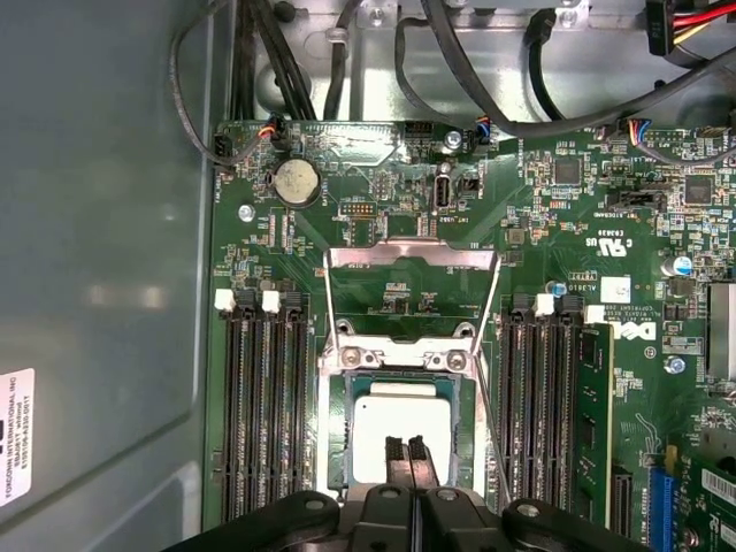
How far is pixel (359, 467) from where the picture was taken (mm)? Leave out the unit. 203
What is the distance between the camera and pixel (123, 419) (mm)? Leave out the unit. 152
What distance separates the green motherboard at (552, 230) from the camera (mm)? Leave out the unit. 209
What's the camera's distance to the cpu at (370, 435) (mm)? Leave out the unit. 203
